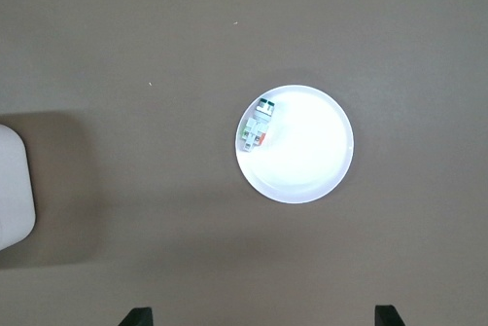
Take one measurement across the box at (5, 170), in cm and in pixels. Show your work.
True span ≈ 18.7 cm
Edges: (5, 126), (5, 247)
Span in pixels = 247 - 126 = 121 px
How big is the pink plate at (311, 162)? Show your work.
True span ≈ 18.8 cm
Edges: (294, 85), (294, 203)
Span in pixels = 203 - 85 = 118 px
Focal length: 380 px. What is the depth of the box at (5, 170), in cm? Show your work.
Distance = focal length · true span / span in pixels = 380 · 18.7 / 121 = 58.7 cm
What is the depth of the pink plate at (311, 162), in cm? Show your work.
Distance = focal length · true span / span in pixels = 380 · 18.8 / 118 = 60.5 cm
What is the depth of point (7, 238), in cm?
55.9
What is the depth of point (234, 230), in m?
0.63
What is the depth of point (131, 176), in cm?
62.4
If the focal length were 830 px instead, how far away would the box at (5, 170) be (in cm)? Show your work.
Distance = focal length · true span / span in pixels = 830 · 18.7 / 121 = 128.3 cm
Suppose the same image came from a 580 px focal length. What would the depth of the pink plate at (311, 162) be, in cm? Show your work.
Distance = focal length · true span / span in pixels = 580 · 18.8 / 118 = 92.4 cm
